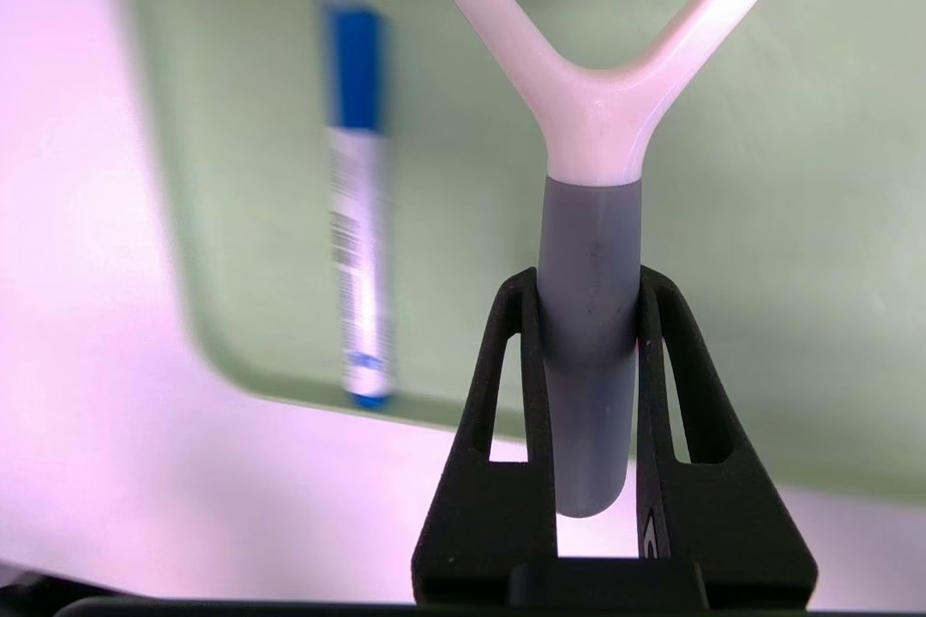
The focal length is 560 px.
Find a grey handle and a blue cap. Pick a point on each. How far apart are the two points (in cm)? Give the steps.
Grey handle: pixel (591, 234), depth ~ 9.4 cm
Blue cap: pixel (358, 88), depth ~ 17.9 cm
Gap across the image ~ 8.9 cm
Depth gap = 17.9 - 9.4 = 8.5 cm
Total distance = sqrt(gap across the image**2 + depth gap**2) = sqrt(8.9**2 + 8.5**2) = 12.3 cm
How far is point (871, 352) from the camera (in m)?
0.19
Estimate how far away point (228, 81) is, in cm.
20.2
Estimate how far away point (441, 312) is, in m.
0.22
